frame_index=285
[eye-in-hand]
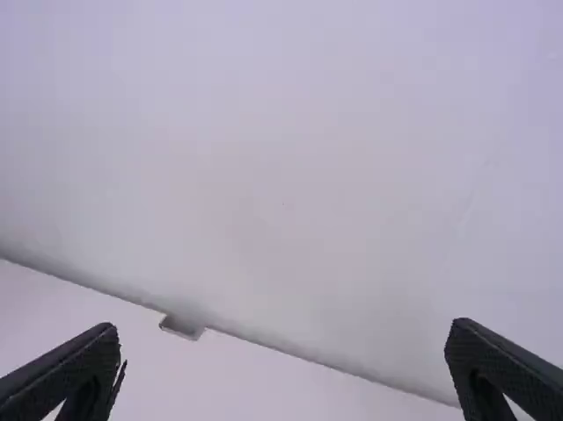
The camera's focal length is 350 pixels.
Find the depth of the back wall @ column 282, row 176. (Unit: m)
It's roughly 0.432 m from the lens.
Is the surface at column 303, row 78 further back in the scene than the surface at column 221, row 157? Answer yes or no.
no
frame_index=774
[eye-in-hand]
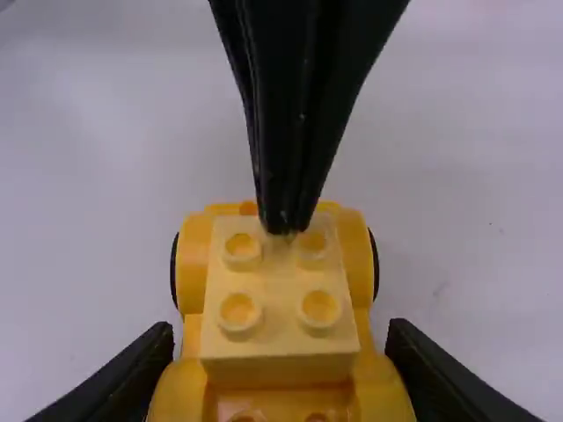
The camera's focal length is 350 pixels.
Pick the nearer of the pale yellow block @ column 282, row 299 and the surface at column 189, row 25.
The pale yellow block @ column 282, row 299 is closer.
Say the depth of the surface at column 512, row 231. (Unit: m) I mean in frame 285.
Approximately 0.391 m.
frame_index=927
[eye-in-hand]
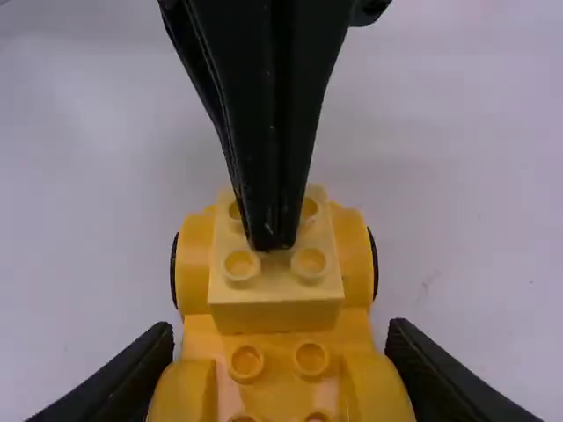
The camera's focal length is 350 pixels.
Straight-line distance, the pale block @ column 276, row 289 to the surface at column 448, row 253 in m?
About 0.086 m, straight-line.
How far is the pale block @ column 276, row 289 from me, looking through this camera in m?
It's 0.079 m away.
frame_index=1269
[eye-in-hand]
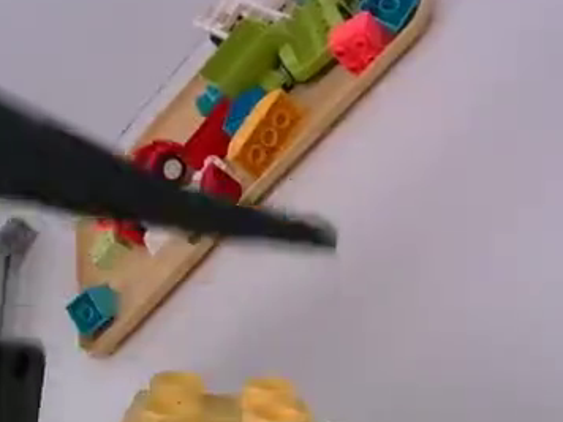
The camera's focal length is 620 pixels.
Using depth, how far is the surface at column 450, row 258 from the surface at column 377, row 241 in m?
Straight line: 0.051 m.
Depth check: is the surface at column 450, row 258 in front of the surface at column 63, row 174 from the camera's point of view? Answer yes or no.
no
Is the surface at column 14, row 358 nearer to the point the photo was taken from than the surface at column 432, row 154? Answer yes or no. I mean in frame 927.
yes
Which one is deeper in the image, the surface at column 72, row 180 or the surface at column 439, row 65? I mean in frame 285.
The surface at column 72, row 180 is deeper.
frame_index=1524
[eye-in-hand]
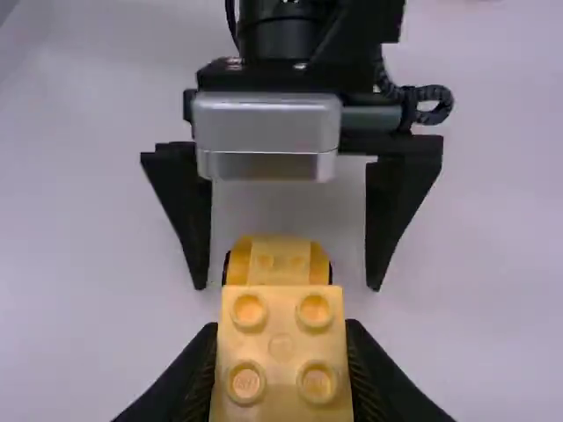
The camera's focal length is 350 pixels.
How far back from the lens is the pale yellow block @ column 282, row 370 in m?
About 0.081 m.
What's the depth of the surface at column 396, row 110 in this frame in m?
Around 0.146 m.
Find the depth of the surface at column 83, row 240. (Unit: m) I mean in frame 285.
The camera is 0.562 m from the surface at column 83, row 240.
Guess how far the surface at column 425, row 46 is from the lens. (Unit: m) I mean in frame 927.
About 0.245 m from the camera.
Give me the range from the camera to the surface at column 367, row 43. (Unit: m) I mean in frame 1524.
It's about 0.123 m away.
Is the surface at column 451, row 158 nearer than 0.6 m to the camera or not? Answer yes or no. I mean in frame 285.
yes
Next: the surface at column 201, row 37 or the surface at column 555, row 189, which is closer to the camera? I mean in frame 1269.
The surface at column 555, row 189 is nearer the lens.
